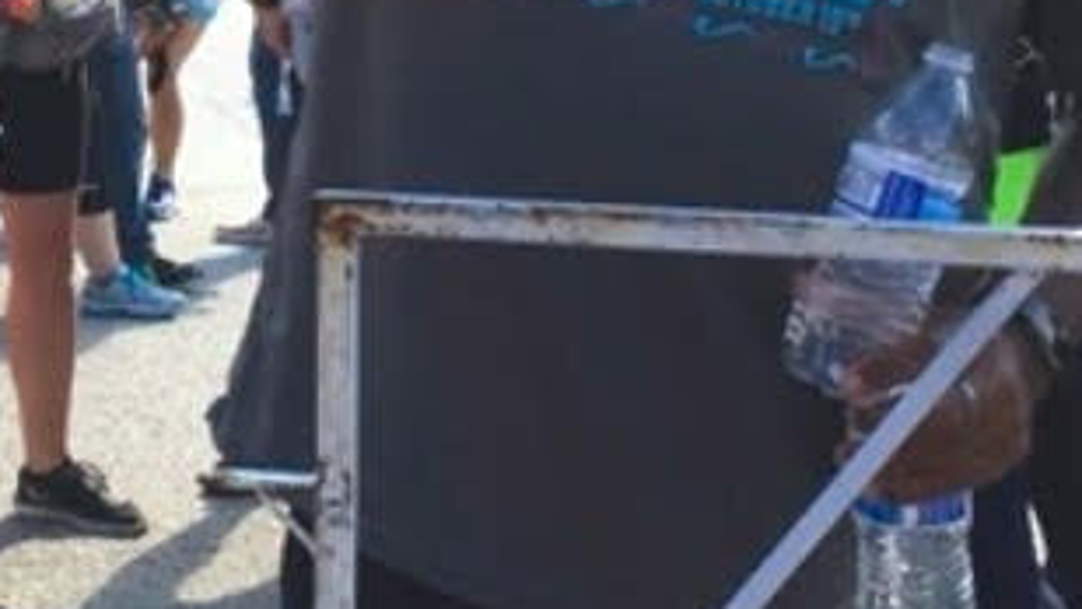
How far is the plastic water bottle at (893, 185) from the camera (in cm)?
217.0
